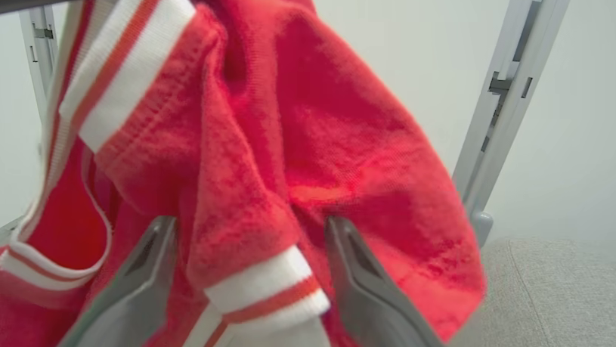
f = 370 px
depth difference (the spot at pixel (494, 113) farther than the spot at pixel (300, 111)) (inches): 24.7
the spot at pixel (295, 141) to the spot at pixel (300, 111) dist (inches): 0.3
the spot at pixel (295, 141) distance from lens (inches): 4.4
